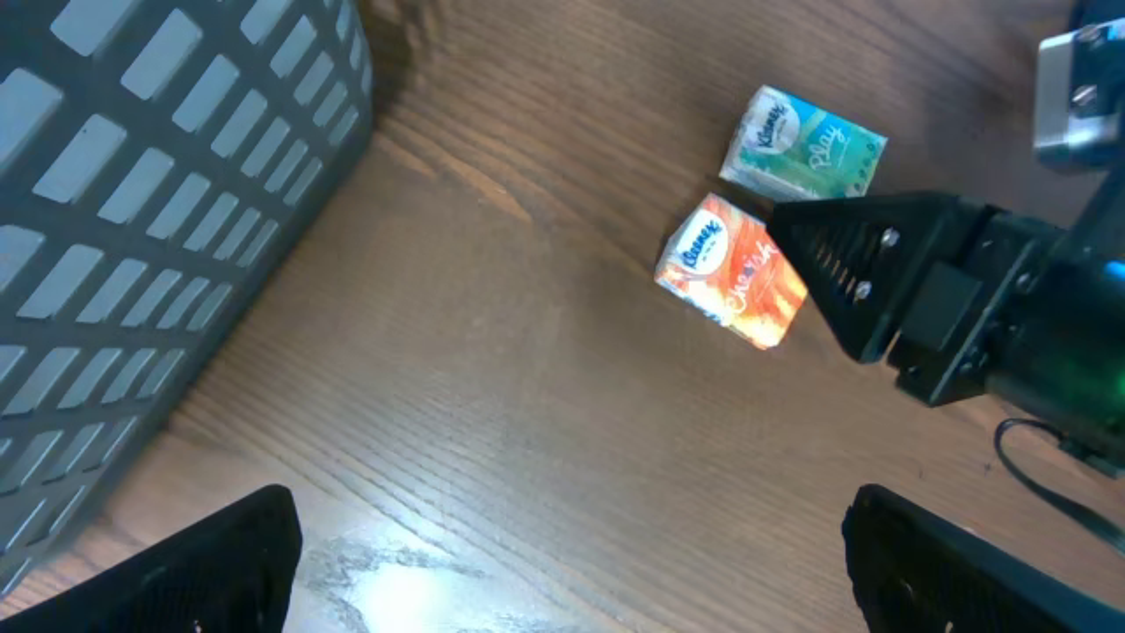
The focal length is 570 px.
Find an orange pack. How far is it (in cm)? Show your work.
Position in the image: (725, 269)
Opposite edges: (677, 231), (798, 310)
Size in pixels = √((798 - 677)² + (310 - 231)²) = 145 px
True size ≈ 7.5 cm
Depth = focal length × true size / size in pixels = 570 × 7.5 / 145 = 29.5 cm
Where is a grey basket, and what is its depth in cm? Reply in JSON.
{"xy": [185, 104], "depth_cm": 17.6}
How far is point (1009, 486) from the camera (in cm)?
31.4
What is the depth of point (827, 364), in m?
0.322
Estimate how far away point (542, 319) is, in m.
0.322
